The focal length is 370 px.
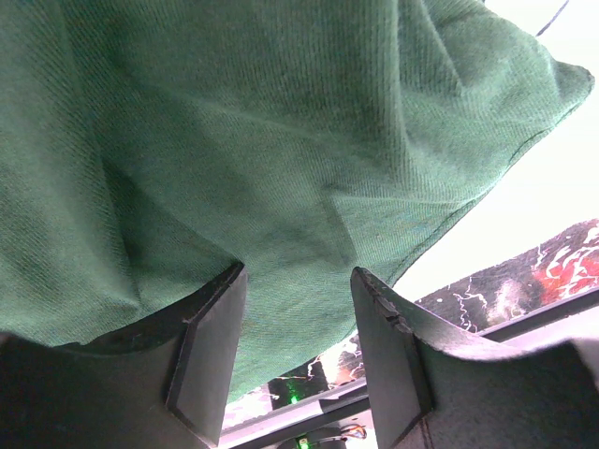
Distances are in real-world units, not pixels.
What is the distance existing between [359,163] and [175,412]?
0.266 feet

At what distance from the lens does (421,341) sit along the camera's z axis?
0.238 ft

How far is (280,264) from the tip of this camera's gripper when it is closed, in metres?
0.014

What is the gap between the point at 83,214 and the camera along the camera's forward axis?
0.099 metres

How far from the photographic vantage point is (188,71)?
8.5 cm

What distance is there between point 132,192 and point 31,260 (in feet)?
0.111

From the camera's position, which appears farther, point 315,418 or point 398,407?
point 315,418

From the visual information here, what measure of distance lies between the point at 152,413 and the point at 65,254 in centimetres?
6.5

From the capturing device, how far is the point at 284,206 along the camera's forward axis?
120 millimetres

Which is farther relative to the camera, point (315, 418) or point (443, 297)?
point (315, 418)

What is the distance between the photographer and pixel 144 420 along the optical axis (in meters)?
0.062

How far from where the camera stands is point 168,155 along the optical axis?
0.101m

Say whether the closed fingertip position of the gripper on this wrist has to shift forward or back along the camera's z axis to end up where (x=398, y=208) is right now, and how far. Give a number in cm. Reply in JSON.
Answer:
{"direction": "back", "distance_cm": 1.9}

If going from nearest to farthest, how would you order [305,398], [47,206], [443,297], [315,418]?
[47,206] < [443,297] < [305,398] < [315,418]

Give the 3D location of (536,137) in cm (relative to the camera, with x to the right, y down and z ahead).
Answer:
(7.9, -3.0, 12.1)

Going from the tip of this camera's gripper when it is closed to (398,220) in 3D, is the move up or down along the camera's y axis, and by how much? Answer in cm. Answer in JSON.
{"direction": "up", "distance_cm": 2.2}

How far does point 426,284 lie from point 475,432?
0.457 ft

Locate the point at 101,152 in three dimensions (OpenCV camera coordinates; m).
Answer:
(-0.052, -0.020, 0.095)

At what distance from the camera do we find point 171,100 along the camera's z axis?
9.1 centimetres

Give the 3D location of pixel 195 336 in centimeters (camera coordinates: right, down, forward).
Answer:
(-2.5, 2.5, 8.5)

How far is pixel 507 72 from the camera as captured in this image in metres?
0.101

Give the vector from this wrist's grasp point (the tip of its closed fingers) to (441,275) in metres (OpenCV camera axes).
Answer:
(0.073, 0.005, 0.034)

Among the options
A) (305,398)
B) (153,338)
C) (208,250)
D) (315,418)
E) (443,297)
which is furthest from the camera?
(315,418)

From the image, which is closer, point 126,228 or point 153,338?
point 153,338

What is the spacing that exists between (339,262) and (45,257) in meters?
0.097

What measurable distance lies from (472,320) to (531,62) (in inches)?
7.91

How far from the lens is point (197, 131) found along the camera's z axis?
0.098m
